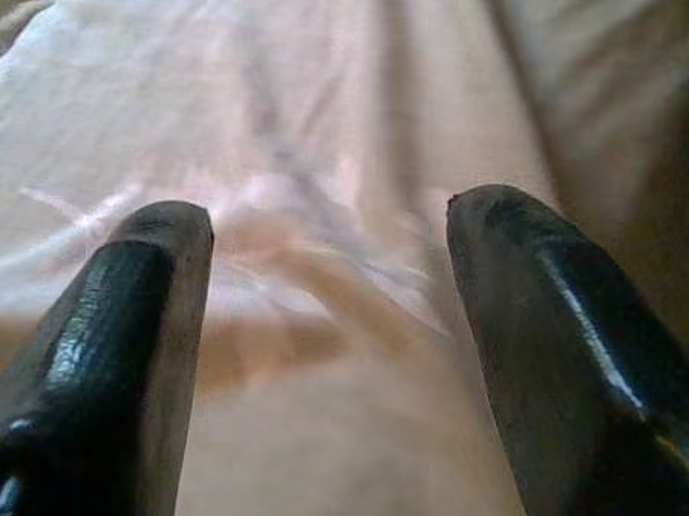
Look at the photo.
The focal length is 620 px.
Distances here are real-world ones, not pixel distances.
distance from pixel (310, 236) to pixel (39, 140) = 6 inches.
distance from camera to pixel (39, 140) = 11 inches.
pixel (404, 236) compared to pixel (129, 317), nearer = Pixel (129, 317).
estimated 3D distance, pixel (313, 400) to pixel (129, 317) = 5 inches.
